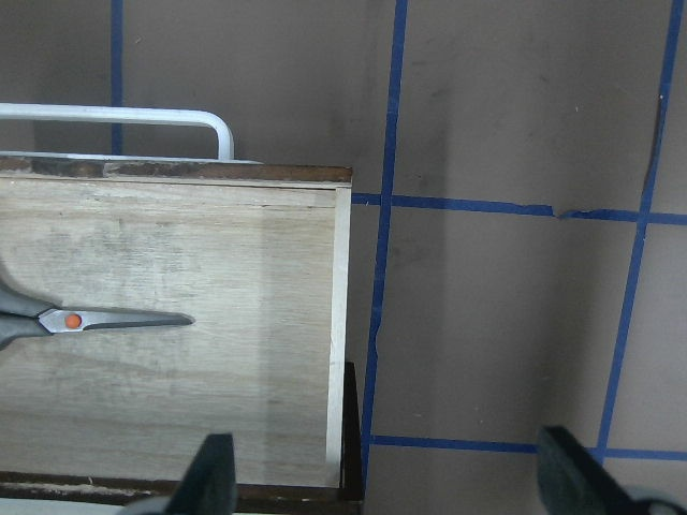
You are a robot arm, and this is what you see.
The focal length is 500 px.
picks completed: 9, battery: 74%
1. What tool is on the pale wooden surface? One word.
Scissors
2. What is the Euclidean distance between the blades at (x=98, y=318) and the spot at (x=338, y=323)? Round it. Say it as you would aloud.
eighteen centimetres
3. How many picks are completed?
9 picks
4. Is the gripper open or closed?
The gripper is open.
5. Please tell me the depth of the spot at pixel (x=568, y=361) as seen from the camera. Round it. Say it as you would aloud.
forty-eight centimetres
6. Give me the range from the camera to the blades at (x=98, y=318). Round it. Say it as you would aloud.
thirty-five centimetres
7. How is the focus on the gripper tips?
Dark and blurry
8. Give the range difference of the spot at pixel (x=113, y=417) relative to the spot at (x=338, y=323). Round it. Say it as you would aloud.
five centimetres
